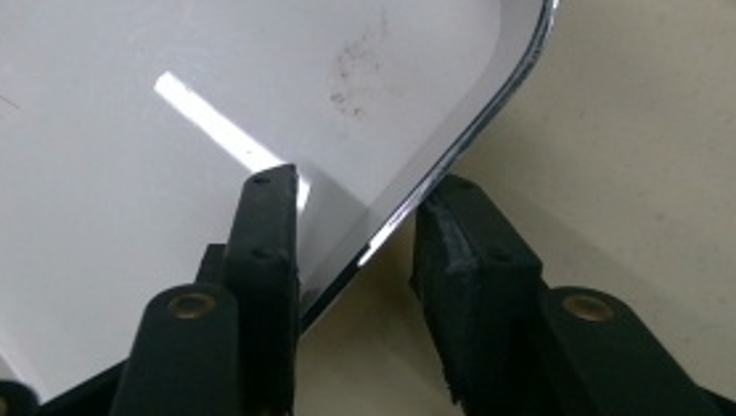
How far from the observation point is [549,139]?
125 mm

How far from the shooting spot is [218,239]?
0.10 m

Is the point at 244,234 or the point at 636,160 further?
the point at 636,160

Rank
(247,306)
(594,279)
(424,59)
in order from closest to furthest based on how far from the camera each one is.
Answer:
(247,306), (424,59), (594,279)

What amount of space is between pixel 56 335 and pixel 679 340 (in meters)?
0.12

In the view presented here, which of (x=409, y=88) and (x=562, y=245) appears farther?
(x=562, y=245)

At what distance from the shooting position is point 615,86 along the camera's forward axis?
0.13m

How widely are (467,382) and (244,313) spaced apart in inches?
1.16

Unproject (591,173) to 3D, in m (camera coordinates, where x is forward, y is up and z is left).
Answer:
(0.123, 0.007, -0.045)

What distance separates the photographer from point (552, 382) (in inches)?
2.56

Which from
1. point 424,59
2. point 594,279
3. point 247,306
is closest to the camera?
point 247,306

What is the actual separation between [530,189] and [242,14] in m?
0.07

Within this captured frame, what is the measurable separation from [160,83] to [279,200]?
0.152ft

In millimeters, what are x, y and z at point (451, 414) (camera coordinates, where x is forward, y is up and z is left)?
(117, -40, -16)

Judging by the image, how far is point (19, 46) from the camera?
0.419 feet

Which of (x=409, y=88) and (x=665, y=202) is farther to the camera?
(x=665, y=202)

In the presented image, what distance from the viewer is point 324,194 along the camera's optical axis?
9.8 centimetres

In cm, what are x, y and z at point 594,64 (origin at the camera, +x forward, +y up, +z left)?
(12.7, 3.1, -4.8)

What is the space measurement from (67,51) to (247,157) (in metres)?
0.06

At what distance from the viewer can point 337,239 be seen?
0.316ft

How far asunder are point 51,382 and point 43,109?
5.9cm

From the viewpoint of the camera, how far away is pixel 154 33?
0.12 m

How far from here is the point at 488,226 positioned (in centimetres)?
8.0
